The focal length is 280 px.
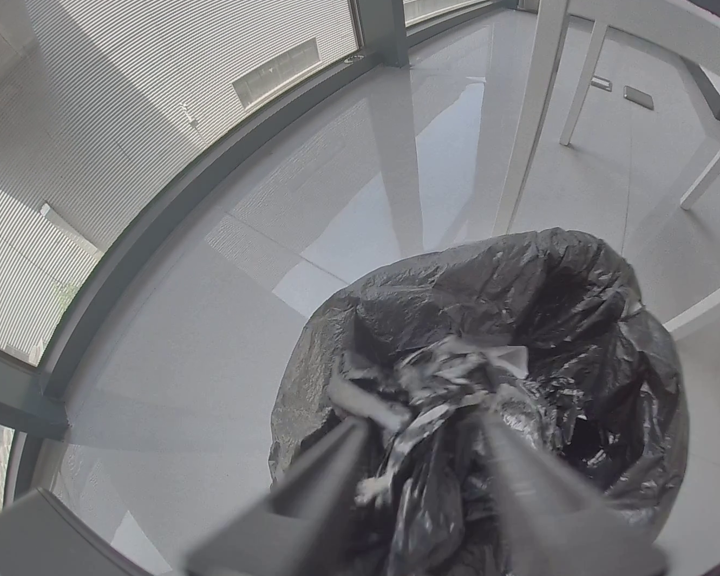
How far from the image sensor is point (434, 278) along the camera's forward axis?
0.394 feet

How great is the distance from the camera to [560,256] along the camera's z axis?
13.4 centimetres

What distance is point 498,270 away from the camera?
5.23 inches

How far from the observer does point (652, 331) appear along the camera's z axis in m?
0.11

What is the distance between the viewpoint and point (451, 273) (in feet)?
0.40

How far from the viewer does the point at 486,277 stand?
5.11 inches

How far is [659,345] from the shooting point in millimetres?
102

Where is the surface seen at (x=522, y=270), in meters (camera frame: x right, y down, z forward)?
(0.088, -0.009, 0.136)

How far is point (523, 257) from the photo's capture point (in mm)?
137

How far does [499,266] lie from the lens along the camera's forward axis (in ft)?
0.44
